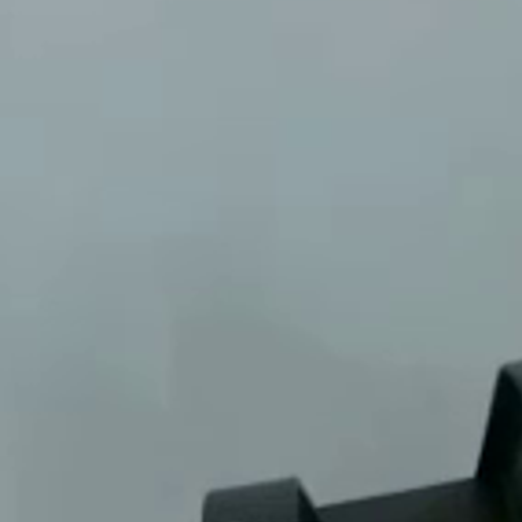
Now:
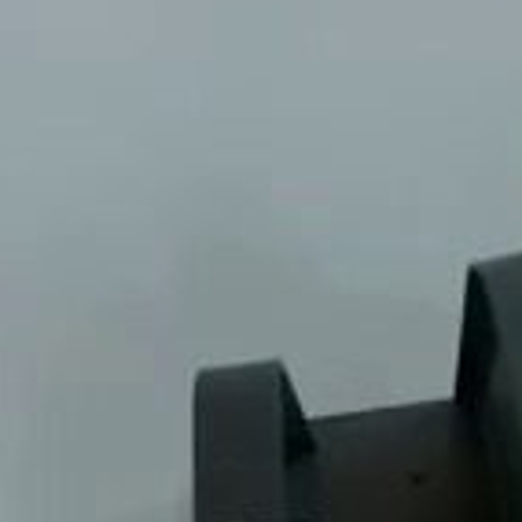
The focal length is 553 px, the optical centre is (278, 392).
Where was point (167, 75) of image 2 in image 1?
[149, 129]
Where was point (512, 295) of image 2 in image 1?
out of view
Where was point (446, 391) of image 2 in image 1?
[467, 471]
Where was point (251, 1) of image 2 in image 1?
[232, 47]
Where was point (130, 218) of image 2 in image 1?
[117, 287]
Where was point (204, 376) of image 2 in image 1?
[214, 493]
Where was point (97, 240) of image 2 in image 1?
[83, 311]
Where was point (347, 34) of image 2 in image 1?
[334, 79]
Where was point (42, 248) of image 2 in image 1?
[26, 320]
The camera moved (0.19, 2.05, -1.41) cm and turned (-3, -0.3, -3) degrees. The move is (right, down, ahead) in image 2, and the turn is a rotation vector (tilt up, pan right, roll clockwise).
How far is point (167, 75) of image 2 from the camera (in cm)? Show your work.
Same point in image 1: (149, 129)
Lens distortion: too large to triangulate
Depth ≈ 32.2 cm
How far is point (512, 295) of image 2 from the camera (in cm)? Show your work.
Same point in image 1: out of view, so can't triangulate
Depth ≈ 10.6 cm
